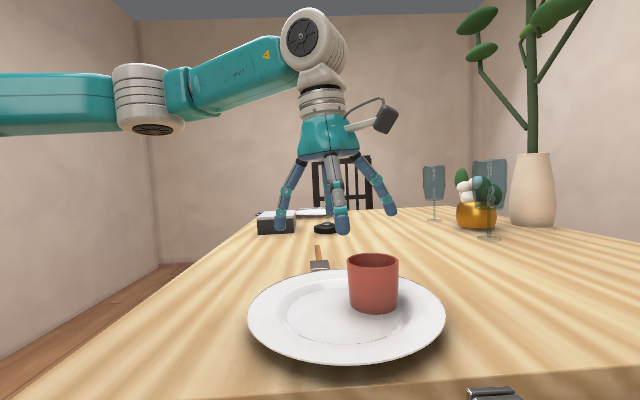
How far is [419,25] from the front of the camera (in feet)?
9.92

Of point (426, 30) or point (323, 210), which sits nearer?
point (323, 210)

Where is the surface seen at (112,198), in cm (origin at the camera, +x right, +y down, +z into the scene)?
(-186.5, -1.3, 242.9)

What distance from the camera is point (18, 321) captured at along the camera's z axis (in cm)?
161.0

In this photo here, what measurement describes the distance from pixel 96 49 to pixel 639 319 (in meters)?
3.37

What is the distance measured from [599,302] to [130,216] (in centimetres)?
320.8

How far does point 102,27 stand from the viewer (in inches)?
94.99

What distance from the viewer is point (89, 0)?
7.477ft

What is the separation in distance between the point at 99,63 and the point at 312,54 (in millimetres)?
2983

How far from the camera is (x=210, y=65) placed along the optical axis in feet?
1.24

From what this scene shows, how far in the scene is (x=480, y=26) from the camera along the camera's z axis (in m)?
1.08

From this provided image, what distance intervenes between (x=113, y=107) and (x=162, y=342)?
345 mm

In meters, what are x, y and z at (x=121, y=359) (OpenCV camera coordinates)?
(-0.205, 0.165, 0.279)

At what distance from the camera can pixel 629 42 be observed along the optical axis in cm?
159.7

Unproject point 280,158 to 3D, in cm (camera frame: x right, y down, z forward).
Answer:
(-44.9, -47.1, 307.0)

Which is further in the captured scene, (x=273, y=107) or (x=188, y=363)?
(x=273, y=107)

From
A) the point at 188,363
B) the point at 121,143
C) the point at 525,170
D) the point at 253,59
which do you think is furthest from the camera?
the point at 121,143

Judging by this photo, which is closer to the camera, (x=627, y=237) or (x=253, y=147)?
(x=627, y=237)

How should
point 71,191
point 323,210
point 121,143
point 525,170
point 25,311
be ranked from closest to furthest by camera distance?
point 525,170 → point 323,210 → point 25,311 → point 71,191 → point 121,143

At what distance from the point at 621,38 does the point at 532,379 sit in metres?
2.44

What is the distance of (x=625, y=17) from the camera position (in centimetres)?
161.0

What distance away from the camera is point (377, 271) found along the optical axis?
32.6cm

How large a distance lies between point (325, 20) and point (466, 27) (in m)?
1.11
